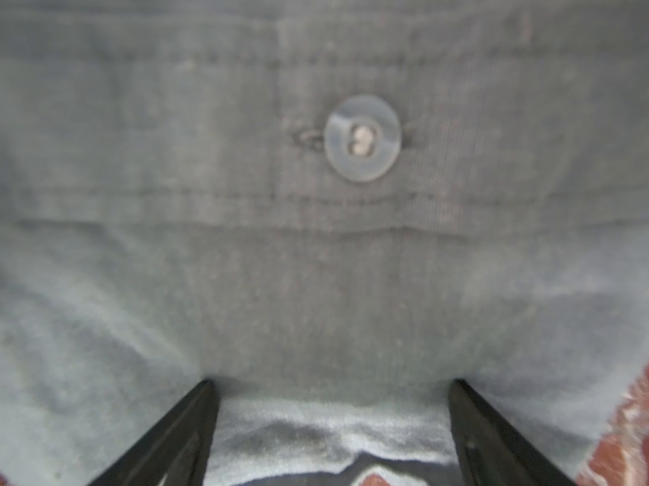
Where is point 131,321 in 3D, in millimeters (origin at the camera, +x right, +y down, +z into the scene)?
(-59, 23, 86)

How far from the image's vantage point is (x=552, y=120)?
6.1 cm

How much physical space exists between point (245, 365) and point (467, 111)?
0.307 ft

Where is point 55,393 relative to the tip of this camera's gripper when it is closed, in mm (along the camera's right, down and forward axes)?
(-94, -2, 2)

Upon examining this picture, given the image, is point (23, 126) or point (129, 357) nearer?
point (23, 126)

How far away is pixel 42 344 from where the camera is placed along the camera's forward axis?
0.089 m

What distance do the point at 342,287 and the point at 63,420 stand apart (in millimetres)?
111

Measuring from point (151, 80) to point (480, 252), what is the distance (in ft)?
0.292

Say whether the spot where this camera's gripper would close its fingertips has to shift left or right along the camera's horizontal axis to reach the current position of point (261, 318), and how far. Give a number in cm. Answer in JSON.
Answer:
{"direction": "left", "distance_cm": 2.2}

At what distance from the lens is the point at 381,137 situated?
6.2 cm

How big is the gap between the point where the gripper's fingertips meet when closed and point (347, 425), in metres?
0.016

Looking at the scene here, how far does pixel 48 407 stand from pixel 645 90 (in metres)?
0.192

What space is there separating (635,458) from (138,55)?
0.212 meters

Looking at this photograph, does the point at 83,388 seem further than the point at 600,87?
Yes

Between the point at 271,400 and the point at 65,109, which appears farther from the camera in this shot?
the point at 271,400

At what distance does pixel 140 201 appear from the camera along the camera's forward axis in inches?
2.81

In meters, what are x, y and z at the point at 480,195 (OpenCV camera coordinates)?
(0.040, -0.011, 0.068)

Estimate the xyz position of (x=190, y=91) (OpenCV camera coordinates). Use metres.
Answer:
(-0.029, -0.031, 0.061)

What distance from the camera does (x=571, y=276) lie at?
0.248ft

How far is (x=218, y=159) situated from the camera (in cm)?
6.7

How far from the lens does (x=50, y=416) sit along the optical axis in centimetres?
10.0

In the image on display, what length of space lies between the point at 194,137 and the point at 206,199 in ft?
0.046

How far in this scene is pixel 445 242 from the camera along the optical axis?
0.073m

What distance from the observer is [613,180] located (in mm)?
66

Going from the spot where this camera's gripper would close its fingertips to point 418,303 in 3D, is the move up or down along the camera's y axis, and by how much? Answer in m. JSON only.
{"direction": "up", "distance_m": 0.034}
